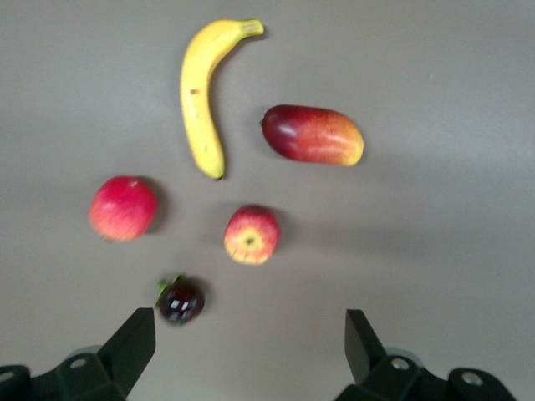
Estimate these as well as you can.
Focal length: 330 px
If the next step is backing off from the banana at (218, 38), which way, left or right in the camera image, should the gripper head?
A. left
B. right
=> B
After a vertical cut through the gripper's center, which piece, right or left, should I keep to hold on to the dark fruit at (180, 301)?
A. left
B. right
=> A
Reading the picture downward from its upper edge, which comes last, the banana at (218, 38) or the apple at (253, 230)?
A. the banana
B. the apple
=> B
